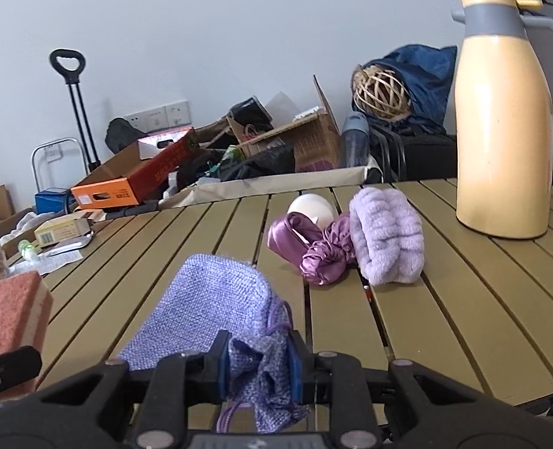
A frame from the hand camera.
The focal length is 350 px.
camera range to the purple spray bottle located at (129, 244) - not visible
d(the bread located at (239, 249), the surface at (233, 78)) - can't see any bread
